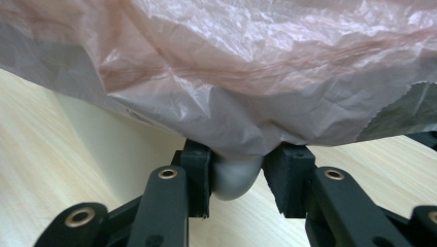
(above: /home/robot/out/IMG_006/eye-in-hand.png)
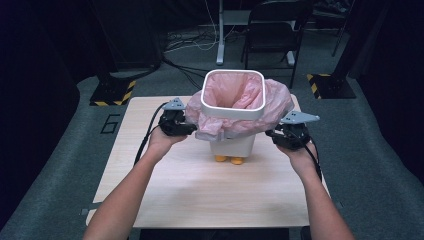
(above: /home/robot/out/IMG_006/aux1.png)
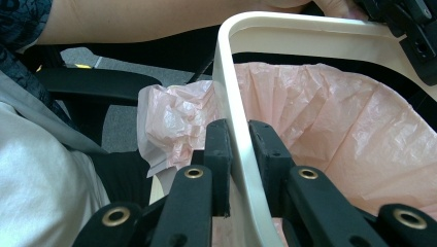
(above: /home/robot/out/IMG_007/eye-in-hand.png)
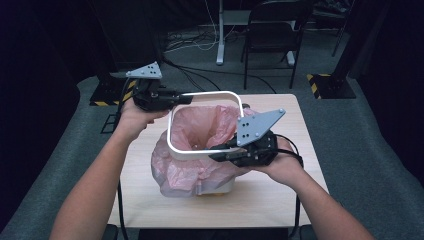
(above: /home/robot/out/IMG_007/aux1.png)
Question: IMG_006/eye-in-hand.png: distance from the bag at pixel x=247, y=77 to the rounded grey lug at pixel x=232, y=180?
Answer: 4.1 cm

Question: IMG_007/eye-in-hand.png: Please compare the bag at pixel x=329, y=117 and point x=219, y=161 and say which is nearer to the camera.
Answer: point x=219, y=161

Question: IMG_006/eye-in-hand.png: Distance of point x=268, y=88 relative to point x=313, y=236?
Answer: 4.9 cm

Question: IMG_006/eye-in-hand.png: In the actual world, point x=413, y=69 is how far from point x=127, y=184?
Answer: 29.6 cm

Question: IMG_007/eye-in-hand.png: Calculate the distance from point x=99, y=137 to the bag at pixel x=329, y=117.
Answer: 52.0 cm

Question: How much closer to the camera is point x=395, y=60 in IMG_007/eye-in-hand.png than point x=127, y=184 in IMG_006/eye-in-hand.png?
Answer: 10.3 cm

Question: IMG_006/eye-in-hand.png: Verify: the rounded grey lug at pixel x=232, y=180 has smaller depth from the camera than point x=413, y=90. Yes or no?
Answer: no

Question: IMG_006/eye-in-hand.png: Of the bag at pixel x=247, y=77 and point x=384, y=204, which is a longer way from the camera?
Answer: point x=384, y=204

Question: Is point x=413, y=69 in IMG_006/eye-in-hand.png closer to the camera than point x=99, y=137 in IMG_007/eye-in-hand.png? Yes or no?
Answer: yes

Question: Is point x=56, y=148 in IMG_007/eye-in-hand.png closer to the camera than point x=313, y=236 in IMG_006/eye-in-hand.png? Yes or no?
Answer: no

